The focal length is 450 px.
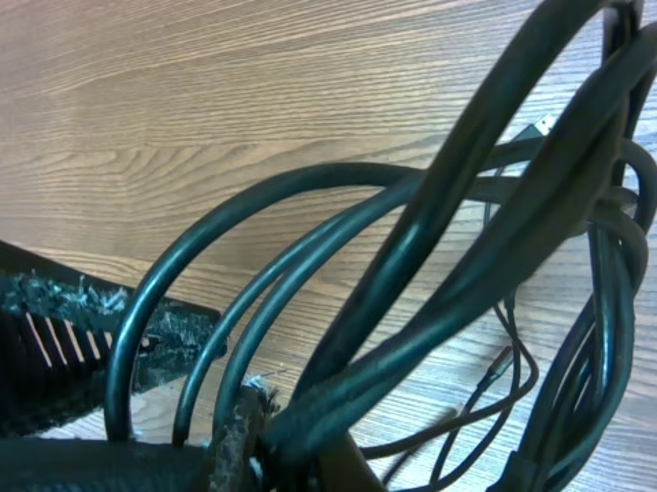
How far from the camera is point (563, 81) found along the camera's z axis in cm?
30.8

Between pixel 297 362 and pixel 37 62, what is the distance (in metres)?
0.526

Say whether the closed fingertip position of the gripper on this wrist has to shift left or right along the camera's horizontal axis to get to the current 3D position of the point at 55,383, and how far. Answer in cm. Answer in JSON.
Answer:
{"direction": "left", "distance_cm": 7.3}

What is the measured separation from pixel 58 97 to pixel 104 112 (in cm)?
9.7

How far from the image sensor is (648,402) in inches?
11.59

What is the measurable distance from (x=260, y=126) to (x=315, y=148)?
0.206 ft

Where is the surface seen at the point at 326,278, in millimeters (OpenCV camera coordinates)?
(-3, 28, 387)

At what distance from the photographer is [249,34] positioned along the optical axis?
41.5 cm

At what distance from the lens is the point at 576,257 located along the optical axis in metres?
0.309

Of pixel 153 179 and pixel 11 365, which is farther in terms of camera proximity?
pixel 153 179

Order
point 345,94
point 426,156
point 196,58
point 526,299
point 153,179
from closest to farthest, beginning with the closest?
point 526,299 → point 426,156 → point 345,94 → point 196,58 → point 153,179

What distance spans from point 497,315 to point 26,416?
29.4 cm

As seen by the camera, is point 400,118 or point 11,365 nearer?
point 11,365

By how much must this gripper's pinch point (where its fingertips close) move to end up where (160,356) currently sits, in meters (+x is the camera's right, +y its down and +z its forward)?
(-0.042, -0.002, 0.032)

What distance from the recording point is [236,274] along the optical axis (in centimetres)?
42.9

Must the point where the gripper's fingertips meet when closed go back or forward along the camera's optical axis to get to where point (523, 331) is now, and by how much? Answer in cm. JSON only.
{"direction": "forward", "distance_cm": 22.9}

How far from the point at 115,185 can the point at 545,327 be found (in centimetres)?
45.6

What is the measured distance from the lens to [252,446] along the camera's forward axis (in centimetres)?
7.0

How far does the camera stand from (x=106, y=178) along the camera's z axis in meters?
0.507

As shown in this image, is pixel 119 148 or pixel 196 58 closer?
pixel 196 58

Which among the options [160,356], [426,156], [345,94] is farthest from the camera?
[345,94]

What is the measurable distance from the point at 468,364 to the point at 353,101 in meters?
0.227

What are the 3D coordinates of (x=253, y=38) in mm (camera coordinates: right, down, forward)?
(-71, -195, 412)

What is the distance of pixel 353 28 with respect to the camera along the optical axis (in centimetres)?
37.0

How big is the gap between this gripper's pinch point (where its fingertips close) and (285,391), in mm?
332

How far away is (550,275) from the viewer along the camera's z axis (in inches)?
12.39

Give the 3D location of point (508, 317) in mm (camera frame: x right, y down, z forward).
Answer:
(128, 51, 326)
